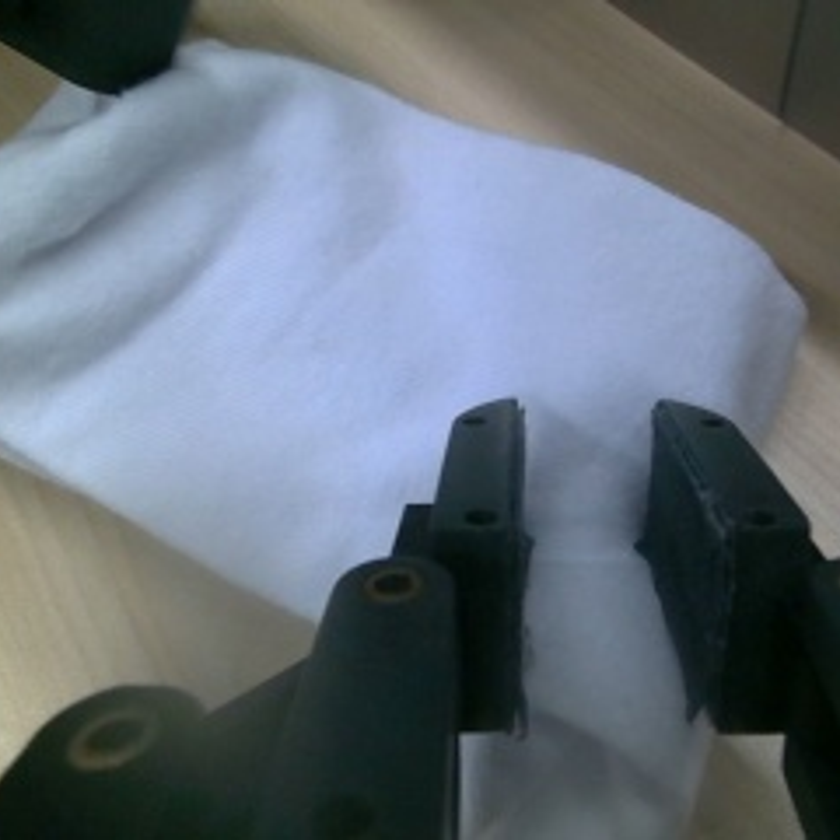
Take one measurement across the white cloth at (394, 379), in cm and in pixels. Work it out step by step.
Physical size ≈ 8.0 cm
Endpoints: (236, 583), (569, 155)
Apparent size = √((569 − 236)² + (583 − 155)²) = 542 px
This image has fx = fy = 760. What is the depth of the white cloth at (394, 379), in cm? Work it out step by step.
Distance from the camera = focal length × physical size / apparent size = 760 × 8.0 / 542 = 11.2 cm
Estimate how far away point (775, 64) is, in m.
0.14
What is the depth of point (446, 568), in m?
0.07
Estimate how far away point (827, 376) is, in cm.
12.6
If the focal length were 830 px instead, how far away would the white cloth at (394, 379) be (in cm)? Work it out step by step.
Distance from the camera = focal length × physical size / apparent size = 830 × 8.0 / 542 = 12.3 cm
